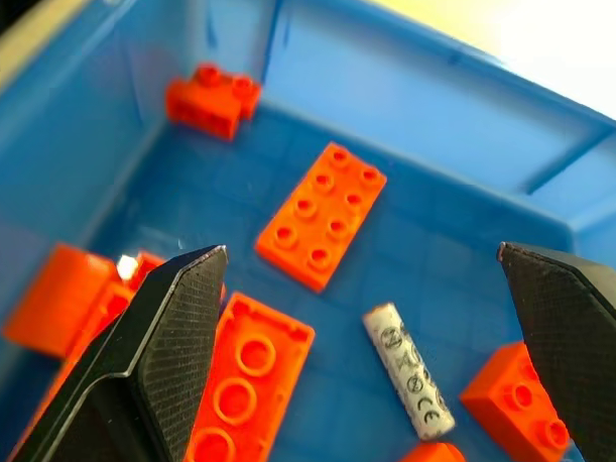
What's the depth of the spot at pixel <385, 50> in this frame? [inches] 6.3 in, roughly.
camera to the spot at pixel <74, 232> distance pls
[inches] Approximately 5.2 in.
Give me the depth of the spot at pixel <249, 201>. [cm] It's 16.9 cm away.
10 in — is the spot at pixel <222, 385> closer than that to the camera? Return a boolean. true
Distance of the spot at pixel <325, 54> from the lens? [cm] I'd estimate 16.7 cm.
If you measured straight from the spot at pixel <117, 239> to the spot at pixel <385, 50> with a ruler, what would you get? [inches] Roughly 5.0 in.
